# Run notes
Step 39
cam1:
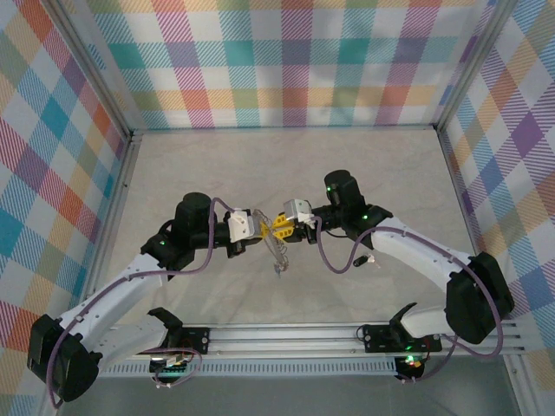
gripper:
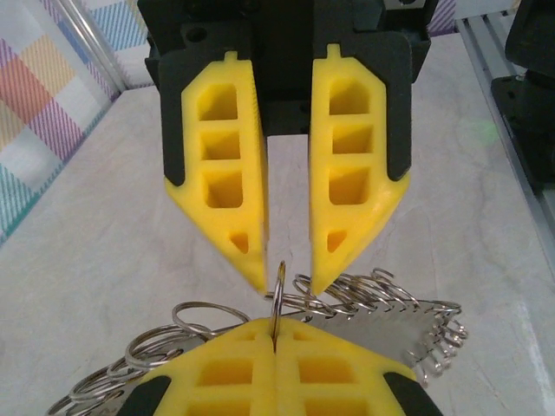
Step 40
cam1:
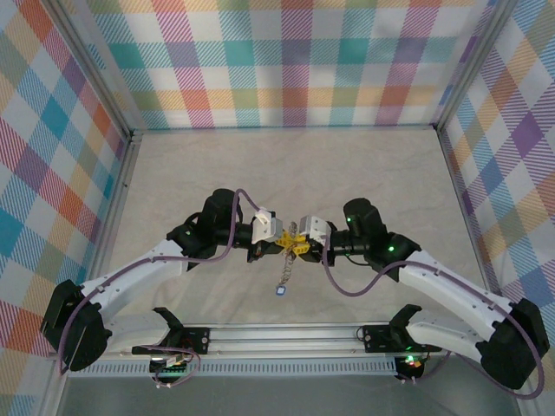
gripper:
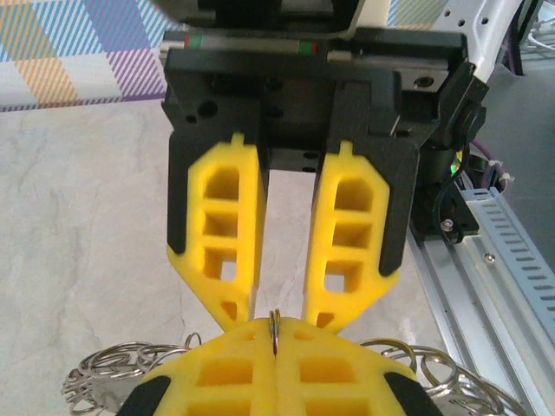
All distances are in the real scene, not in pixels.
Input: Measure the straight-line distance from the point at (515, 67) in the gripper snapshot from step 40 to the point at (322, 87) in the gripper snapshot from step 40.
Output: 67.7 centimeters.
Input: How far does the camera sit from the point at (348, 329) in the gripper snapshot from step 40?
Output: 30.9 centimeters.
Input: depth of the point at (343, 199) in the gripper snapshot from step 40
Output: 10.5 centimeters.
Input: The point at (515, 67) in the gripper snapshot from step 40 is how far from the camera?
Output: 59.3 centimeters.
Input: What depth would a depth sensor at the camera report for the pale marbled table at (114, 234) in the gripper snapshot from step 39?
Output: 47.4 centimeters.
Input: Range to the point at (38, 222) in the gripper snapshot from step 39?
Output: 54.0 centimeters.
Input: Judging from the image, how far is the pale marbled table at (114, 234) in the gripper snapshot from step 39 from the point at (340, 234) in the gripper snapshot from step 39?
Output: 45.4 centimeters.
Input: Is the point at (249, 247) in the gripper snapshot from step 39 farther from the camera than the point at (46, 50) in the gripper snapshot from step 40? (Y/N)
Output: N.
